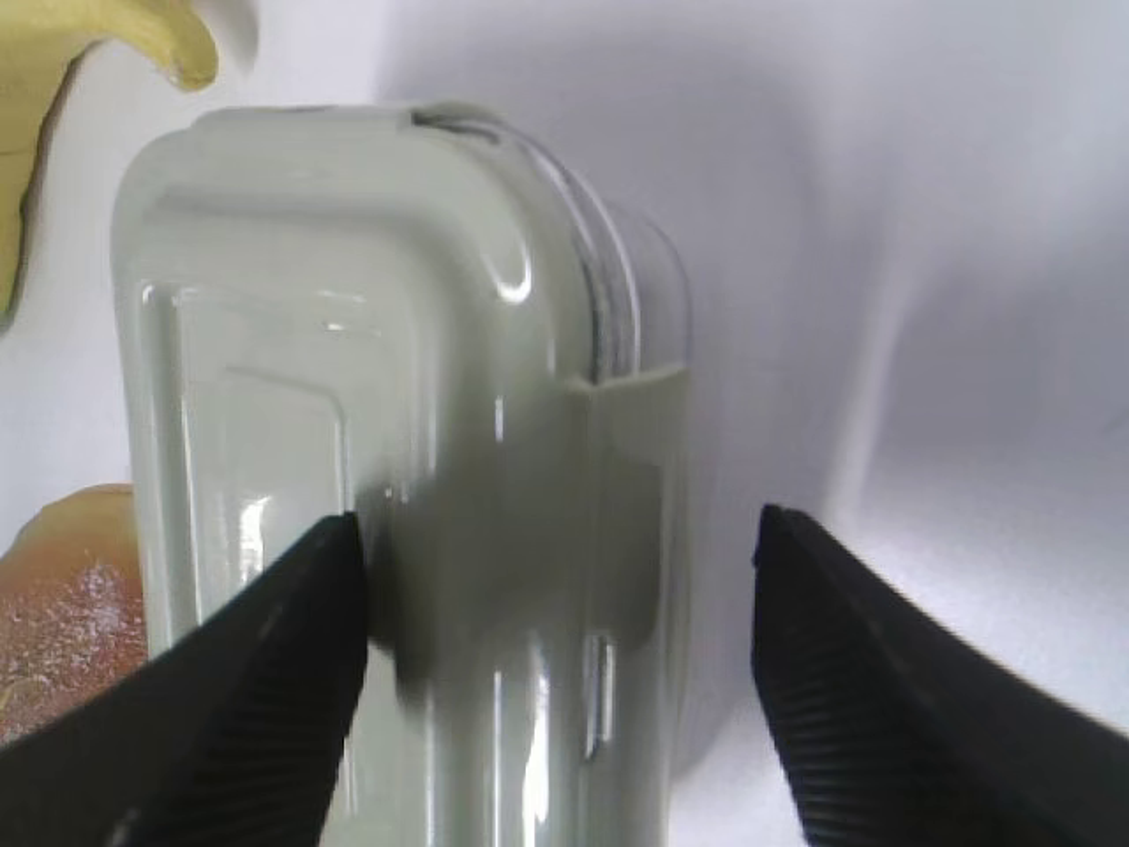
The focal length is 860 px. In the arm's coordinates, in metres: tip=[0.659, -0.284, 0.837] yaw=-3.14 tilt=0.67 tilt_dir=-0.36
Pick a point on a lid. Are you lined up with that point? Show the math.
Lid: at (443, 406)
Where the gripper would land if it went straight down: (560, 573)
Gap right in the picture ≈ -0.005 m
Gap up in the picture ≈ 0.027 m
Picture right, in the arm's axes = (cos(yaw), sin(yaw)) = (cos(-3.14), sin(-3.14)) = (-1.000, -0.002)
Picture up, in the arm's axes = (-sin(yaw), cos(yaw)) = (0.002, -1.000)
Move = gap right · picture right + gap up · picture up = -0.005 · (-1.000, -0.002) + 0.027 · (0.002, -1.000) = (0.005, -0.027) m
New position = tip + move = (0.659, -0.284) + (0.005, -0.027) = (0.664, -0.311) m
Length of the move = √(0.005² + (-0.027)²) = 0.027 m
Lined up (within 0.02 m)? 0.027 ≥ 0.02, so no
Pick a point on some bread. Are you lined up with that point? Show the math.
Bread: at (64, 602)
Where the gripper would land if it went straight down: (560, 573)
Gap right in the picture ≈ -0.144 m
Gap up in the picture ≈ -0.043 m
Picture right, in the arm's axes = (cos(yaw), sin(yaw)) = (cos(-3.14), sin(-3.14)) = (-1.000, -0.002)
Picture up, in the arm's axes = (-sin(yaw), cos(yaw)) = (0.002, -1.000)
Move = gap right · picture right + gap up · picture up = -0.144 · (-1.000, -0.002) + (-0.043) · (0.002, -1.000) = (0.144, 0.043) m
New position = tip + move = (0.659, -0.284) + (0.144, 0.043) = (0.803, -0.241) m
Length of the move = √(0.144² + 0.043²) = 0.150 m
Lined up (within 0.02 m)? 0.150 ≥ 0.02, so no
